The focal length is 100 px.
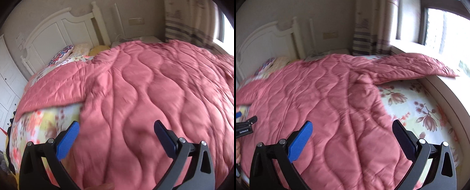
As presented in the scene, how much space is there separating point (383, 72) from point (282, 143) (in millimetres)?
312

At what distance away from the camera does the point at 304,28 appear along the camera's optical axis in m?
0.876

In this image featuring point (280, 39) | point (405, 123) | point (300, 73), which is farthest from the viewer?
point (280, 39)

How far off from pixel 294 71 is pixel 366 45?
698 millimetres

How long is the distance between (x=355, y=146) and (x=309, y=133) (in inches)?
3.81

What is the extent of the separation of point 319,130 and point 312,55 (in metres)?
1.179

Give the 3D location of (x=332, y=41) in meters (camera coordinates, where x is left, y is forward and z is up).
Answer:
(0.262, 1.072, 0.695)

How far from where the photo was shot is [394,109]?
245 millimetres

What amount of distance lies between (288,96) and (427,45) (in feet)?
3.591

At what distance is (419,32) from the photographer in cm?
57.5

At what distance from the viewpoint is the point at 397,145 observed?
147 millimetres

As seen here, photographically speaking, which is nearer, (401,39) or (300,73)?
(300,73)

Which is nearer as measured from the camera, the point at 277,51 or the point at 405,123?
the point at 405,123

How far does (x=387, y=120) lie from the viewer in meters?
0.191

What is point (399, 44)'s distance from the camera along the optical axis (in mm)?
525

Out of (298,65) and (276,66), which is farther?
(276,66)

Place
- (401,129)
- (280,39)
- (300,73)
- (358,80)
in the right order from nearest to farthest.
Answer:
1. (401,129)
2. (358,80)
3. (300,73)
4. (280,39)

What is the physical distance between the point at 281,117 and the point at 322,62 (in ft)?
1.099

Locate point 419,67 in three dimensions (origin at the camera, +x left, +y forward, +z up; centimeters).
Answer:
(-22.7, 25.5, 9.5)

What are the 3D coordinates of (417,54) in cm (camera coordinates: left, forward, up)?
(-27.5, 31.2, 17.6)

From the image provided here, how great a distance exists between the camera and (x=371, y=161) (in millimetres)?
134

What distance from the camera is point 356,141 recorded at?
0.548 feet

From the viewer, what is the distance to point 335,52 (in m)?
1.074
